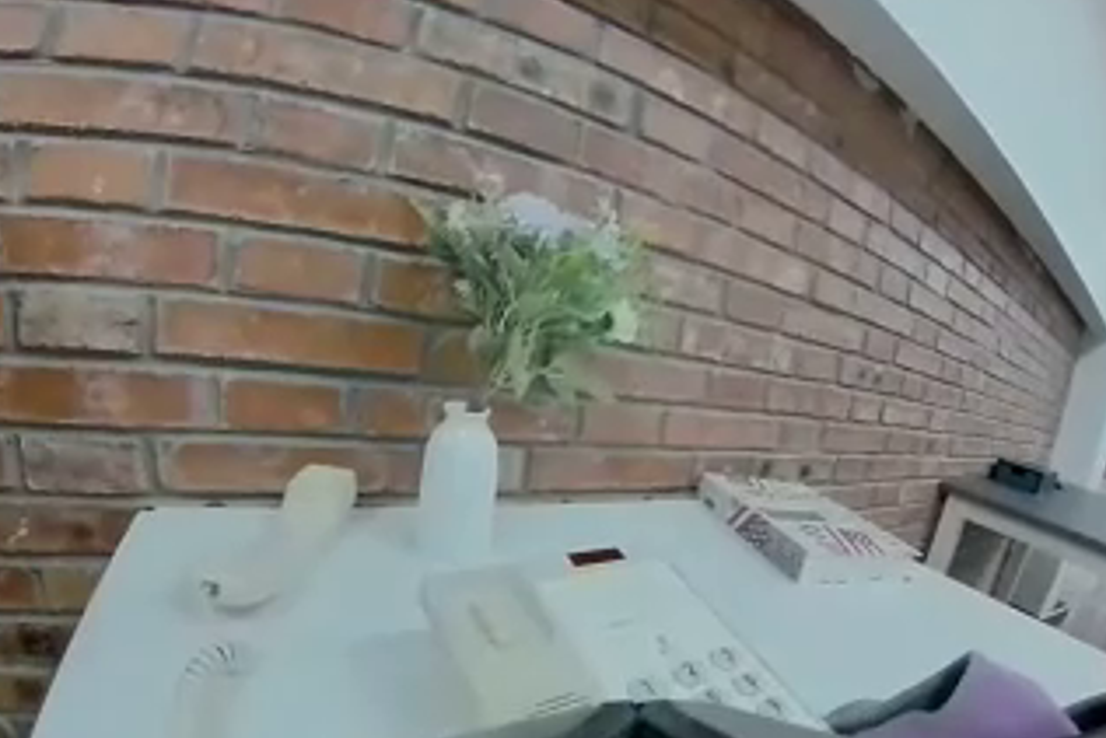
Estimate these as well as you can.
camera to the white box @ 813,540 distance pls Its depth is about 53.5 cm.
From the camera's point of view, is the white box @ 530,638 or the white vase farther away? The white vase.
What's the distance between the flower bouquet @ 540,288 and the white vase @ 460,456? Somewhere around 14.5 cm.
